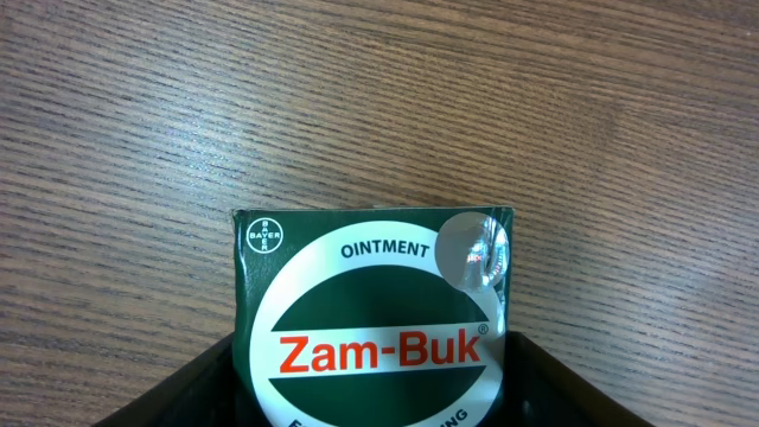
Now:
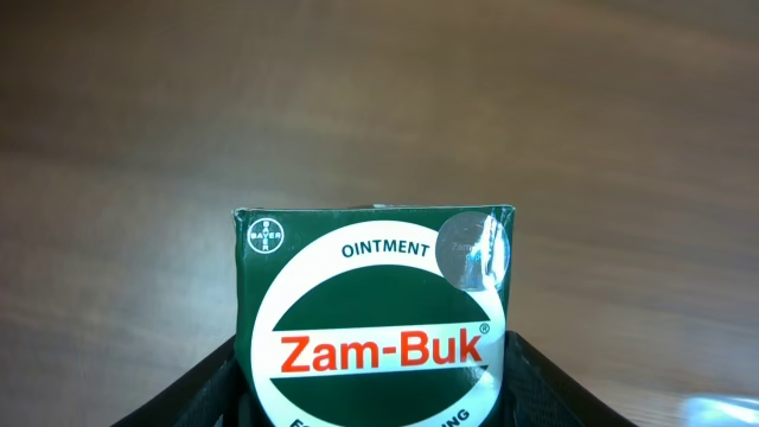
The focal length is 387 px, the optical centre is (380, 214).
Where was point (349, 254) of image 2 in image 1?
moved
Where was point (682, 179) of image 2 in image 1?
out of view
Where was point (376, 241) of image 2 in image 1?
moved
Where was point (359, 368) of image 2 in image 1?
moved
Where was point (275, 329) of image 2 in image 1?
moved
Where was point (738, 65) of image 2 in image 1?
out of view
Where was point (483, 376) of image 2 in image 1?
moved
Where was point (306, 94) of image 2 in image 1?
out of view
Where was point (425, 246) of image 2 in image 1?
moved
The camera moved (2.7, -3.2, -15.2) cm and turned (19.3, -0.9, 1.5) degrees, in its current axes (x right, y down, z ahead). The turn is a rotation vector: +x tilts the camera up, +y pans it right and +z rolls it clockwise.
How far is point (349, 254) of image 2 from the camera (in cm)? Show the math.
Match in image 1: it moved, so can't triangulate
Depth ≈ 8.2 cm
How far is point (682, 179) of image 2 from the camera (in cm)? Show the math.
Match in image 1: out of view, so can't triangulate
Depth ≈ 31.5 cm
